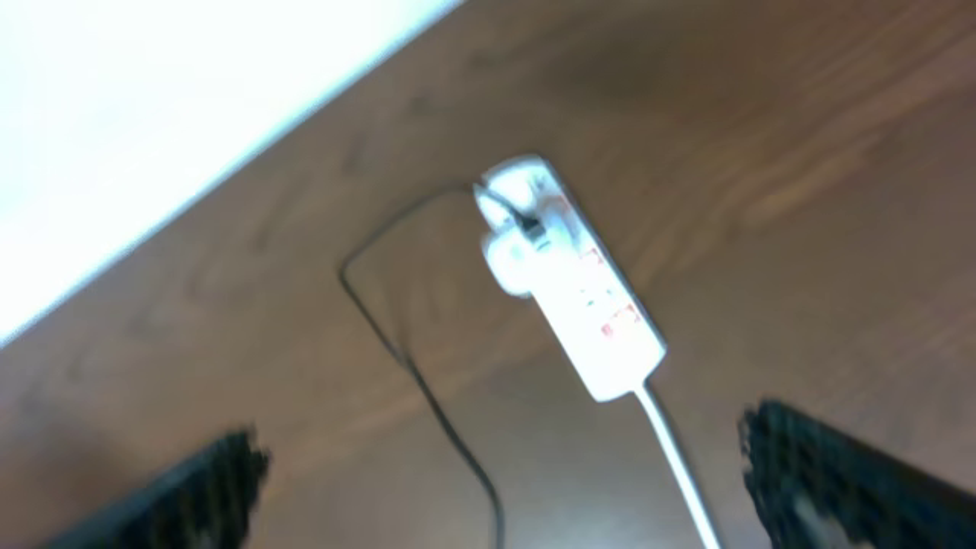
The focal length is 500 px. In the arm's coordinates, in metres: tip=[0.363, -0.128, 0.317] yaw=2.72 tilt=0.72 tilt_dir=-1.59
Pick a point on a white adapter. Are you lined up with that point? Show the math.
White adapter: at (551, 264)
Going straight down, the gripper lands at: (614, 402)
Error right in the image ≈ -0.037 m
Error up in the image ≈ 0.103 m
Image right, in the arm's axes = (cos(yaw), sin(yaw)) = (cos(2.72), sin(2.72)) = (-0.912, 0.409)
Image up, in the arm's axes = (-sin(yaw), cos(yaw)) = (-0.409, -0.912)
Move = error right · image right + error up · image up = -0.037 · (-0.912, 0.409) + 0.103 · (-0.409, -0.912) = (-0.008, -0.109) m
Target = tip + move = (0.363, -0.128) + (-0.008, -0.109) = (0.355, -0.237) m
Length of the move = √((-0.008)² + (-0.109)²) = 0.109 m
Lined up (within 0.02 m)? 0.109 ≥ 0.02, so no
